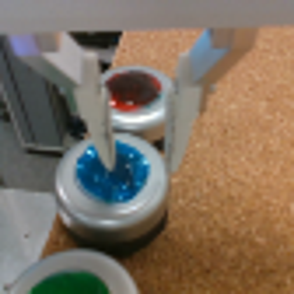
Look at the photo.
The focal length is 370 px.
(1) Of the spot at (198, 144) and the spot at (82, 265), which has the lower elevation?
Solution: The spot at (198, 144) is lower.
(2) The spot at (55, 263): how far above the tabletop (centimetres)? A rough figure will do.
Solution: It's 4 cm up.
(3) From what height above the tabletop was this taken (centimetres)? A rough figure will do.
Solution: It's 21 cm up.
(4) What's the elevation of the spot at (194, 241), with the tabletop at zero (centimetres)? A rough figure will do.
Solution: Its height is 0 cm.
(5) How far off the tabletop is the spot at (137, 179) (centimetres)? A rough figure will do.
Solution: Its height is 4 cm.
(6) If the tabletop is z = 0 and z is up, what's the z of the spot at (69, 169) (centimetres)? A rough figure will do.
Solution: Its height is 4 cm.
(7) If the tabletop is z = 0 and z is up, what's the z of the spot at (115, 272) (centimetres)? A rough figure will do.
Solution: Its height is 4 cm.
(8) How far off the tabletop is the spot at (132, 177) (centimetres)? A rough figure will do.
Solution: It's 4 cm up.
